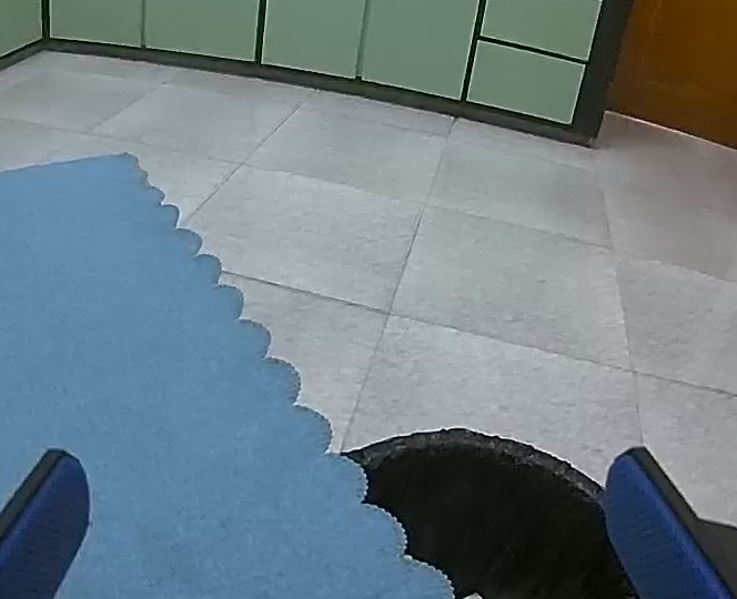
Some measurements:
the surface at [334, 351] depth value (centimetres) = 118
farther-by the surface at [392, 38] vs the surface at [275, 192] (centimetres) = 49
sensor-to-surface at [326, 18] distance (centimetres) = 212
the surface at [373, 387] distance from lens (centimetres) = 111
less depth (the surface at [185, 130] vs the surface at [529, 388]) = surface at [529, 388]
